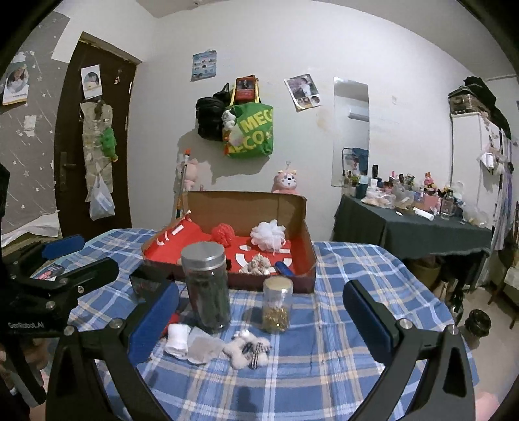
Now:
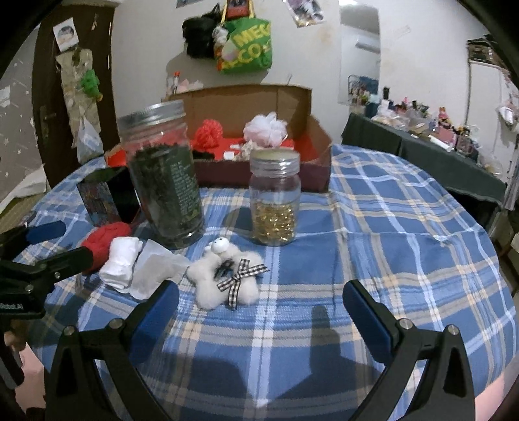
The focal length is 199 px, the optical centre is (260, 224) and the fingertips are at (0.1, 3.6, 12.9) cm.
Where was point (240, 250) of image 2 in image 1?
[256, 336]
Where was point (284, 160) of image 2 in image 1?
[284, 289]
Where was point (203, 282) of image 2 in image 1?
[236, 355]
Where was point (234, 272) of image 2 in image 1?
[254, 349]
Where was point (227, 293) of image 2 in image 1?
[251, 361]
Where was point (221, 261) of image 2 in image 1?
[245, 343]
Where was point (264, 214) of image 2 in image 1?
[270, 315]
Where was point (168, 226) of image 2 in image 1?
[210, 321]
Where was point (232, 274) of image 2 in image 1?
[252, 350]
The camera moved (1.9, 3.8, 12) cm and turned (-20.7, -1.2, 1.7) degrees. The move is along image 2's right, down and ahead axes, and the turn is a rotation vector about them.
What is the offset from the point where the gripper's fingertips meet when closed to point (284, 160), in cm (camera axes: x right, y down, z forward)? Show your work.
Match in image 1: (284, 289)
Lens distortion: too large to triangulate
Depth ≈ 14.1 cm
Right of the camera ≈ 1.8 cm
Down from the camera ≈ -4.7 cm
Offset = (right, down, depth) − fingertips = (1.8, -4.7, 14.1) − (0.1, 3.6, 12.9) = (1.7, -8.3, 1.2) cm
Between the fingers? no
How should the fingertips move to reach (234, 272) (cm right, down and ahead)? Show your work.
Match in image 1: (254, 349)
Lens distortion: large, but it has little effect on this depth
Without the rotation = (254, 349) rotated by (20.7, 1.2, -1.7) degrees = (261, 264)
Shift in x = 261 − 234 = 27 px
Pixels from centre = 261 − 260 = 1 px
Depth = (focal length × move right − pixels from centre × move ahead) ÷ shift = (199 × 1.9 − 1 × 12) ÷ 27 = (378.1 − 12) ÷ 27 = 366.1 ÷ 27 = 13.6 cm
Right of the camera = (x − centre x) × depth ÷ focal length = (234 − 260) × 13.6 ÷ 199 = -1.8 cm
Down from the camera = (y − centre y) × depth ÷ focal length = (272 − 224) × 13.6 ÷ 199 = 3.3 cm
Offset = (right, down, depth) − fingertips = (-1.8, 3.3, 13.6) − (0.1, 3.6, 12.9) = (-1.9, -0.3, 0.7) cm
Between the fingers? maybe
